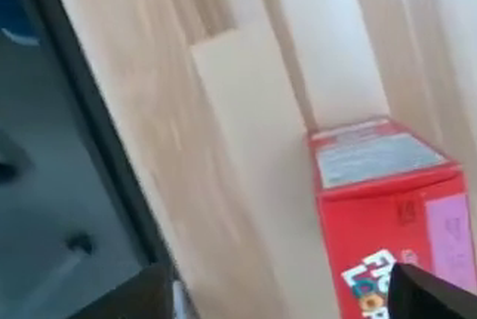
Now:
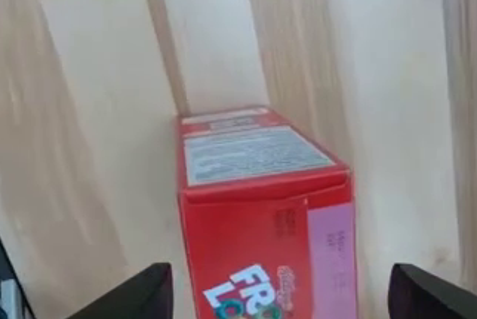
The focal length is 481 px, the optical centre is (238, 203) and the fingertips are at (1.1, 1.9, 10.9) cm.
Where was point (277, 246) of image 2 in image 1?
[400, 233]
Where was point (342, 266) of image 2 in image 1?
[460, 248]
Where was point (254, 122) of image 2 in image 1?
[375, 132]
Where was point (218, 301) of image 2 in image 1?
[354, 281]
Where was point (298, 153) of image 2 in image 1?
[415, 155]
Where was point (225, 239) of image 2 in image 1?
[357, 229]
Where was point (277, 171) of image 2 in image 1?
[397, 171]
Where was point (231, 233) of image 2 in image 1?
[361, 224]
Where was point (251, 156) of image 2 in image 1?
[374, 161]
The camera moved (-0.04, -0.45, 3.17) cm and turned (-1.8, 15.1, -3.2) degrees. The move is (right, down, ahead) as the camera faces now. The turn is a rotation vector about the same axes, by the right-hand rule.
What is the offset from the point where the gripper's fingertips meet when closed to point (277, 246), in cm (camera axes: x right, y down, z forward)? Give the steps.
Same point in image 1: (400, 233)
Lens distortion: small
With the camera's turn undone = (400, 233) rotated by (1.8, -15.1, 3.2) degrees = (266, 222)
Shift in y = 222 - 246 = -24 px
Pixels from centre = 222 - 203 = 19 px
Depth = (focal length * move down - pixels from centre * move ahead) / shift = (481 * (-0.45) - 19 * 3.17) / (-24) = (-216.45 - 60.23) / (-24) = -276.68 / (-24) = 11.5 cm
Right of the camera = (x - centre x) * depth / focal length = (277 - 238) * 11.5 / 481 = 0.9 cm
Down from the camera = (y - centre y) * depth / focal length = (246 - 203) * 11.5 / 481 = 1.0 cm
Offset = (right, down, depth) - fingertips = (0.9, 1.0, 11.5) - (1.1, 1.9, 10.9) = (-0.2, -0.9, 0.6) cm
Between the fingers? maybe
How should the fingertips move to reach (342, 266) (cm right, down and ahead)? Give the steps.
Same point in image 1: (460, 248)
Lens distortion: small
With the camera's turn undone = (460, 248) rotated by (1.8, -15.1, 3.2) degrees = (318, 238)
Shift in y = 238 - 266 = -28 px
Pixels from centre = 238 - 203 = 35 px
Depth = (focal length * move down - pixels from centre * move ahead) / shift = (481 * (-0.45) - 35 * 3.17) / (-28) = (-216.45 - 110.95) / (-28) = -327.4 / (-28) = 11.7 cm
Right of the camera = (x - centre x) * depth / focal length = (342 - 238) * 11.7 / 481 = 2.5 cm
Down from the camera = (y - centre y) * depth / focal length = (266 - 203) * 11.7 / 481 = 1.5 cm
Offset = (right, down, depth) - fingertips = (2.5, 1.5, 11.7) - (1.1, 1.9, 10.9) = (1.4, -0.4, 0.8) cm
Between the fingers? maybe
